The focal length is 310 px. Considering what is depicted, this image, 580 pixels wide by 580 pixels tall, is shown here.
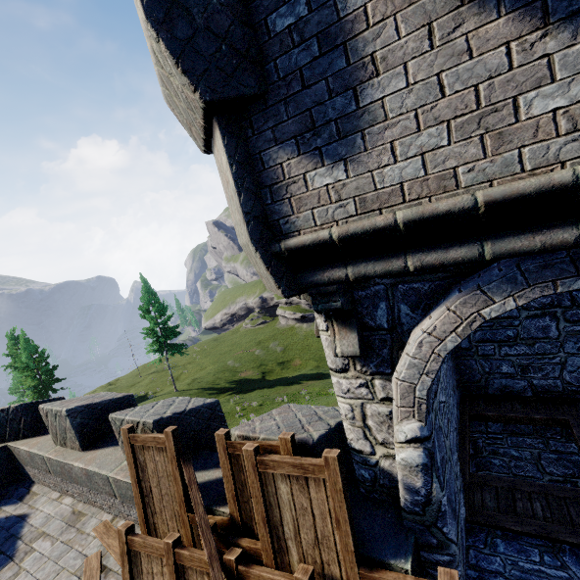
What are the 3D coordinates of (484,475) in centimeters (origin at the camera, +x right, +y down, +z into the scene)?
(310, 296, 495)

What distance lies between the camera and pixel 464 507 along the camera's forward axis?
432cm

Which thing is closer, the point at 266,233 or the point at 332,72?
the point at 332,72

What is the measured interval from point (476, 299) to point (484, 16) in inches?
73.6

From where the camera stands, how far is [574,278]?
215cm

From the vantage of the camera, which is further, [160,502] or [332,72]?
[160,502]

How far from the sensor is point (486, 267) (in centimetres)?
263

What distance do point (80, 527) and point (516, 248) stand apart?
8615 millimetres

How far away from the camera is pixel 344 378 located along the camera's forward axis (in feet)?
11.9

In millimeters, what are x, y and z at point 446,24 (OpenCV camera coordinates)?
(983, -1670, 1923)

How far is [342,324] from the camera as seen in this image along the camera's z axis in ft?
10.8

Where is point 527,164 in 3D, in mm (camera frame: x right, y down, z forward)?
(1498, -792, 1927)

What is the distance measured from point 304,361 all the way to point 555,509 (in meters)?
42.3

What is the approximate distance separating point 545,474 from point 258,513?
6705mm

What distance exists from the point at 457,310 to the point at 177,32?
10.2 ft

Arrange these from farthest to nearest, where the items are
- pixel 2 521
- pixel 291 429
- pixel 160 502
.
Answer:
pixel 2 521
pixel 160 502
pixel 291 429

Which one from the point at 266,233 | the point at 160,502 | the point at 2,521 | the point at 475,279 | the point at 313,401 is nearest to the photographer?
the point at 475,279

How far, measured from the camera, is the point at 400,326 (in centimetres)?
314

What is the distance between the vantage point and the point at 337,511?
3230 millimetres

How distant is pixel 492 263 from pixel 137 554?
584 cm

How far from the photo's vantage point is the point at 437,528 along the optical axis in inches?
128

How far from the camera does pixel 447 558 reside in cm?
333

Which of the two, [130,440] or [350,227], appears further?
[130,440]
